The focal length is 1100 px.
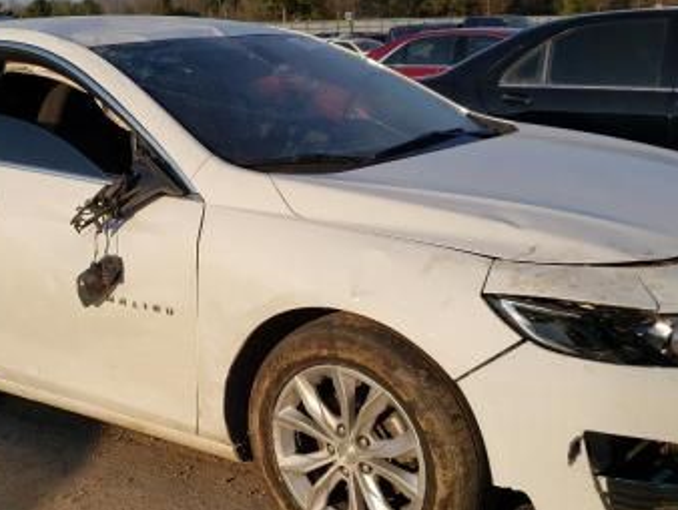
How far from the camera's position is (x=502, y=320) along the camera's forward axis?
2.81m

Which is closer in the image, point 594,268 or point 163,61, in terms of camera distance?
point 594,268

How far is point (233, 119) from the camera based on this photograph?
12.1 ft

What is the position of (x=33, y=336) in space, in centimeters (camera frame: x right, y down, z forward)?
(-107, 28, 379)

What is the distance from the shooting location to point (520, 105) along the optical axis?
23.8ft

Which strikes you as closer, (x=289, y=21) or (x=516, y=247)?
(x=516, y=247)

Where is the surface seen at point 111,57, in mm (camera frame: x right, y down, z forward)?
(-797, -691, 3838)

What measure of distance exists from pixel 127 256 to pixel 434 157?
107 cm

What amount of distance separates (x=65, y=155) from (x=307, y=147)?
0.85m

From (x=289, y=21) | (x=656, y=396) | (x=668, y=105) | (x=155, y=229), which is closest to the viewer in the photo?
(x=656, y=396)

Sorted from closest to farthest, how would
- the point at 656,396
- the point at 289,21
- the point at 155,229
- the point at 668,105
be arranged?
the point at 656,396 → the point at 155,229 → the point at 668,105 → the point at 289,21

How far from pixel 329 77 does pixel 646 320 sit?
187cm

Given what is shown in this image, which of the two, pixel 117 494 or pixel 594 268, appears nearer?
pixel 594 268

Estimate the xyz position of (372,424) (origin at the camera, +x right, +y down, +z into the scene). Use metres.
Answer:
(0.09, 0.47, 3.06)

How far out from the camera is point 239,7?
247ft

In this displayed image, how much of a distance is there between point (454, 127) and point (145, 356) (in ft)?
5.03

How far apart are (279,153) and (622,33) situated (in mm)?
4112

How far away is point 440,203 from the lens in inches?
123

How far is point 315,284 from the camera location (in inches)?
121

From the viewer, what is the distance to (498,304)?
9.26 feet

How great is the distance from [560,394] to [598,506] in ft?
1.04

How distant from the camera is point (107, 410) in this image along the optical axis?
12.1ft

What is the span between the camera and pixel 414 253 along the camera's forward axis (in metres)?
2.97
